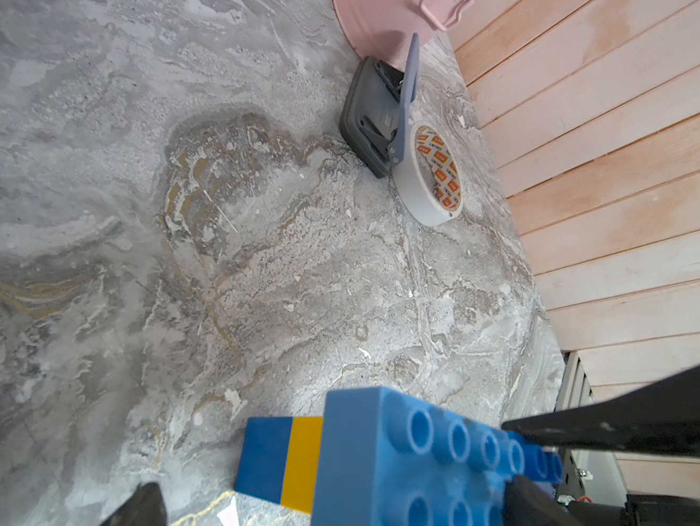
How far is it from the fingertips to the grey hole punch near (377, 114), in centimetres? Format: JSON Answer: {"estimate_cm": 27.8}
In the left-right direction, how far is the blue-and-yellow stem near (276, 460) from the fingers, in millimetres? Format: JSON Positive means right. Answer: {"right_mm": -24}
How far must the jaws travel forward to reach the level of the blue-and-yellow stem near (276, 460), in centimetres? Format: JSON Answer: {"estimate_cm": 4.1}
